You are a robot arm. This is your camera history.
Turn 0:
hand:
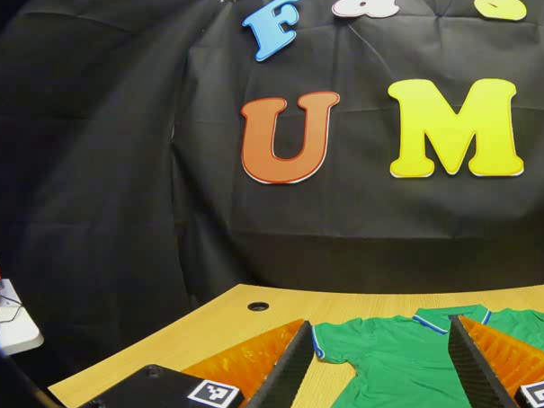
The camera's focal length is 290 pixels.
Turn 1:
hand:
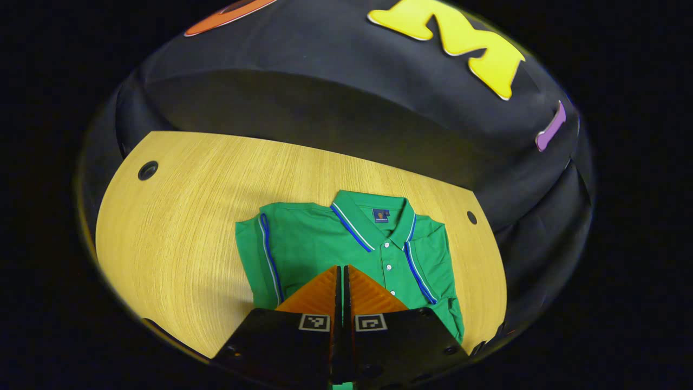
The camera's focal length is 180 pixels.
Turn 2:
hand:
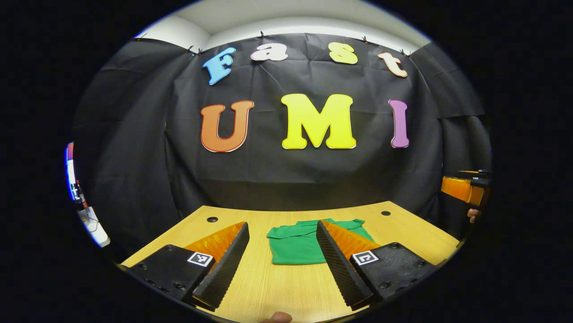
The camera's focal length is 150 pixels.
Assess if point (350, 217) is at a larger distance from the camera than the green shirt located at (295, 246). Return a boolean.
True
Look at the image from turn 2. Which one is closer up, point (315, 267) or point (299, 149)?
Point (315, 267) is closest.
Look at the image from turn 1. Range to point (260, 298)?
Roughly 14.9 centimeters from the viewpoint.
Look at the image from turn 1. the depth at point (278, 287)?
It's about 16.6 centimeters away.
